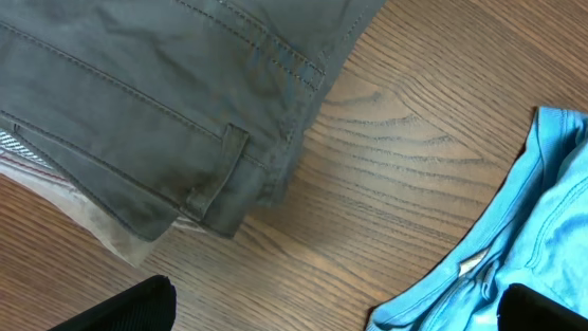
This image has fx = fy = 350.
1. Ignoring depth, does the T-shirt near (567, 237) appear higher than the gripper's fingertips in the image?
yes
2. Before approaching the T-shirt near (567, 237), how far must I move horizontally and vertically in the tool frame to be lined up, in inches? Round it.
7 inches right; 3 inches down
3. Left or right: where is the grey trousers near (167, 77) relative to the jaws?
left
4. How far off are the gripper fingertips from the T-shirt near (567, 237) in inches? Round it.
9 inches
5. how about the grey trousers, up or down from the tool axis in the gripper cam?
up
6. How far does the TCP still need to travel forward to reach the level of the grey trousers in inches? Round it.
3 inches
